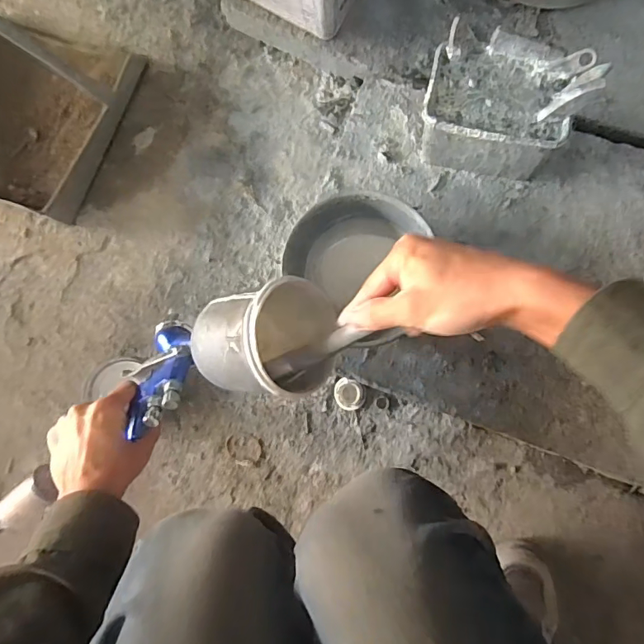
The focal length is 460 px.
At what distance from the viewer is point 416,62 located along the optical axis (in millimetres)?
601

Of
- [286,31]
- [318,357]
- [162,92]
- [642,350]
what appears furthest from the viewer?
[162,92]

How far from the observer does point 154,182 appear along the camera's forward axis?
0.684 m

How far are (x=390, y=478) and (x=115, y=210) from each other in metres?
0.578

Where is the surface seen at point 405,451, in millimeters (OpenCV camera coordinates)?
(112, 169, 617)

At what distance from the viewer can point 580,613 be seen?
564 millimetres

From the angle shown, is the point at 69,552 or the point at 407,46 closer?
the point at 69,552

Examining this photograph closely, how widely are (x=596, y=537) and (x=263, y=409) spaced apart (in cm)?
45.1

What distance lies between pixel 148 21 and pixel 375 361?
1.969 ft

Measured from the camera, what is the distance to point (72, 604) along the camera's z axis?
14.41 inches

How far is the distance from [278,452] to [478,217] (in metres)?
0.408

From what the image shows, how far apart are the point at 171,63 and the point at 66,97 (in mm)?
162

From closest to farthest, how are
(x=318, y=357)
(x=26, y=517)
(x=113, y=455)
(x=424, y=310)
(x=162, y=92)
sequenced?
(x=424, y=310) → (x=318, y=357) → (x=113, y=455) → (x=26, y=517) → (x=162, y=92)

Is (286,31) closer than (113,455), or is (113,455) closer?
(113,455)

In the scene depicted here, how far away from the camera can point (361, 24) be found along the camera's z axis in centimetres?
60.0

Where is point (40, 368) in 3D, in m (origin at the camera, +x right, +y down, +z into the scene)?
(-0.391, 0.063, 0.682)

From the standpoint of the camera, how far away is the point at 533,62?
0.456 m

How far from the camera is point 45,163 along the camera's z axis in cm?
69.3

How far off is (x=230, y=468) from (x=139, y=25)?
2.161ft

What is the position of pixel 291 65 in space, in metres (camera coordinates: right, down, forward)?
(-0.045, -0.391, 0.679)

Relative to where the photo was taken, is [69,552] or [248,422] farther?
[248,422]

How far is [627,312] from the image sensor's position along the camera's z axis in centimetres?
22.7

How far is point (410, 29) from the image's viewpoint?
0.601m
